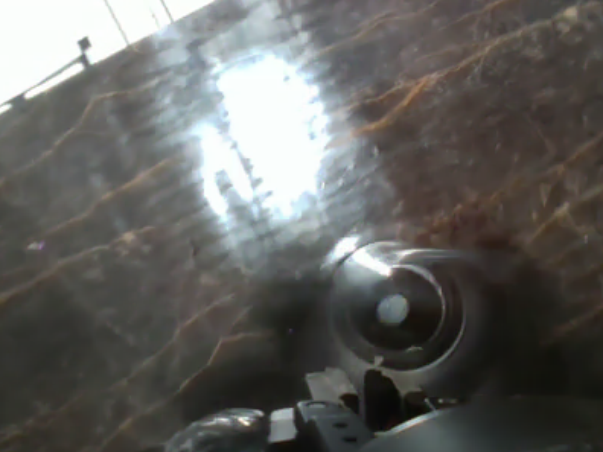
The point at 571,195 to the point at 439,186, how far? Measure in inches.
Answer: 2.7 in
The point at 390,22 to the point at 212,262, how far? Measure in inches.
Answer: 6.1 in
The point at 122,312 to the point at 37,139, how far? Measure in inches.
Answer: 4.1 in
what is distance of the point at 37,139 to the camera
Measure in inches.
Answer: 14.1 in
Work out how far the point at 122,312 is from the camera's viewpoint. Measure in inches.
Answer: 14.3 in
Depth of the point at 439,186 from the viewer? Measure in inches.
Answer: 14.5 in
